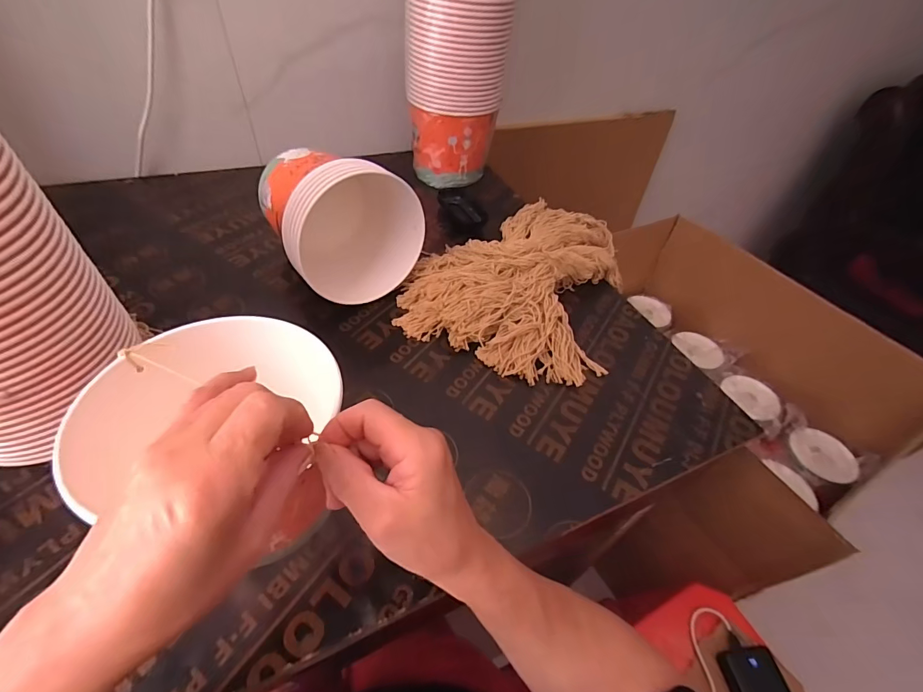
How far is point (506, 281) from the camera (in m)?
0.545
